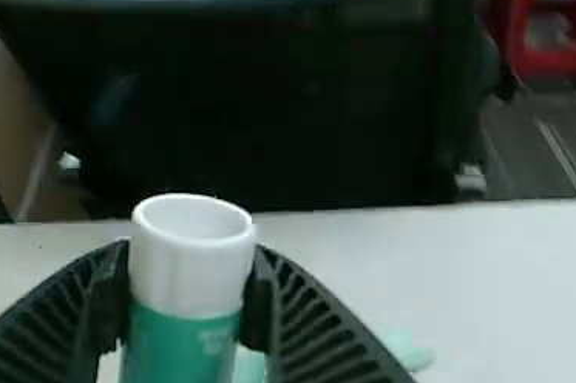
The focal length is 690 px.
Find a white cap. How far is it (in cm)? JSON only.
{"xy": [192, 254], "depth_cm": 11.9}
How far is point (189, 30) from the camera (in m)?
0.625
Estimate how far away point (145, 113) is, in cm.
72.2
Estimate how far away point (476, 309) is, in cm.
52.0
